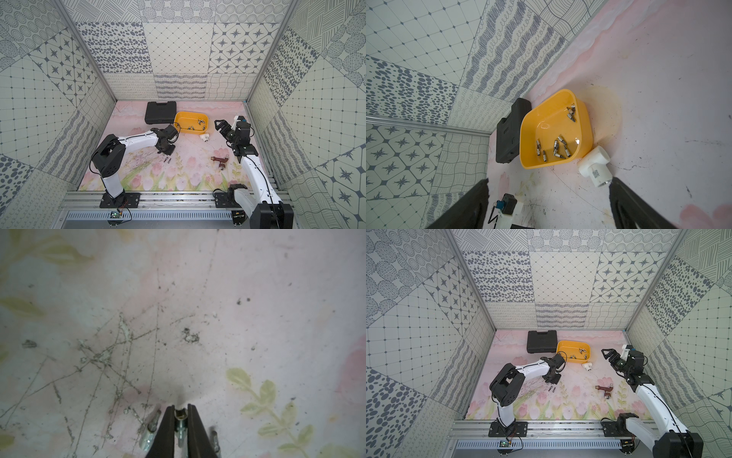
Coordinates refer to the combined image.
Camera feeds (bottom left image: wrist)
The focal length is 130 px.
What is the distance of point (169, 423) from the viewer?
0.075 m

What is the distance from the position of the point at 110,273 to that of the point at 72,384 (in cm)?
8.2

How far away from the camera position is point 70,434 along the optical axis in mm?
111

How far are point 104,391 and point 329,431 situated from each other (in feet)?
0.682

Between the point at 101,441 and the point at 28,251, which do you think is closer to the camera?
the point at 28,251

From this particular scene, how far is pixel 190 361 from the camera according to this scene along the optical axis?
0.096 metres

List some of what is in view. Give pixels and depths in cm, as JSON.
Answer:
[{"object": "pink floral mat", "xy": [198, 308], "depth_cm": 8.5}]

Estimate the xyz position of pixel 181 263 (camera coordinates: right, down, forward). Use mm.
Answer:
(1, -44, 78)

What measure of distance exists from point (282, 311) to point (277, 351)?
2.8 cm

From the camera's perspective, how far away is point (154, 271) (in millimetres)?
78

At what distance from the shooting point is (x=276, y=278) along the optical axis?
0.082 metres

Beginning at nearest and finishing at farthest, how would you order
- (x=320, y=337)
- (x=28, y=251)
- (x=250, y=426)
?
1. (x=28, y=251)
2. (x=320, y=337)
3. (x=250, y=426)

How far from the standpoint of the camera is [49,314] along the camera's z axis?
0.083 m

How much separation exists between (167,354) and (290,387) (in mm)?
105

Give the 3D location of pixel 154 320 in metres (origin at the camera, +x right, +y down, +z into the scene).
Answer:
(-0.017, -0.013, 0.087)

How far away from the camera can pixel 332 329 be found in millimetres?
94

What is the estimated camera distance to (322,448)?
12.9 cm

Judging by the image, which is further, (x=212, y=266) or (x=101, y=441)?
(x=101, y=441)
